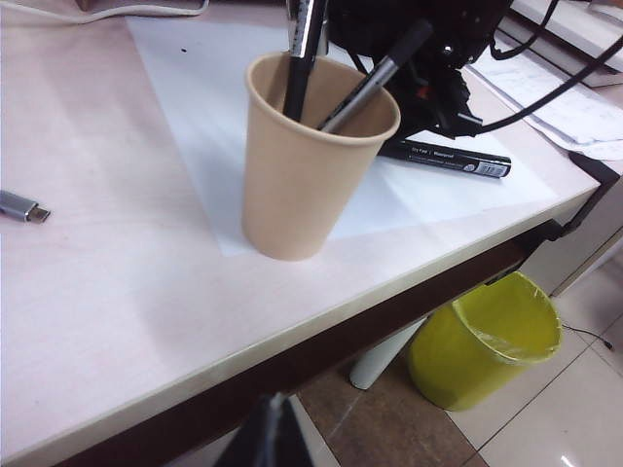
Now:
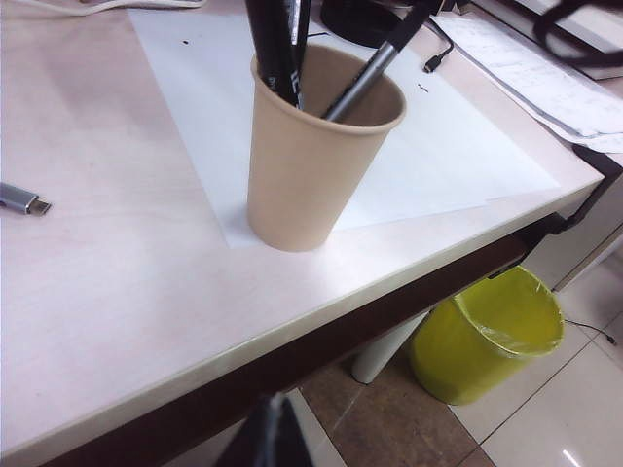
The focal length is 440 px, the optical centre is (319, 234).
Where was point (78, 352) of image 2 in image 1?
[76, 360]
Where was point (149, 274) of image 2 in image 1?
[147, 282]
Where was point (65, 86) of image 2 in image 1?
[65, 94]
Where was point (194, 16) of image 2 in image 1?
[193, 23]
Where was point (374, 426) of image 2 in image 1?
[372, 432]
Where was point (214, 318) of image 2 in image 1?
[212, 326]
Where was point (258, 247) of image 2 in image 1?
[256, 255]
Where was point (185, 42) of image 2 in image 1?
[183, 50]
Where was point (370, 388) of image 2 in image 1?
[368, 394]
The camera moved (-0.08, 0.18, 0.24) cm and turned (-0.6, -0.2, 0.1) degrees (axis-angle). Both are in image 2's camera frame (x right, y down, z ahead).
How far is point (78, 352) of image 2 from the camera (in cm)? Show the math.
Match in image 1: (76, 360)
Lens distortion: small
Without the rotation = (76, 360) rotated by (0.6, 0.2, -0.1) degrees = (79, 355)
Parallax in y = 355 - 352 = 3 px, too small to triangulate
Depth ~ 18.2 cm
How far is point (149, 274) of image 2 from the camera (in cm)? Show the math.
Match in image 1: (147, 282)
Lens distortion: small
Without the rotation = (147, 282) rotated by (0.6, 0.2, -0.1) degrees = (149, 278)
Parallax in y = 278 - 274 = 4 px, too small to triangulate
Depth ~ 21.6 cm
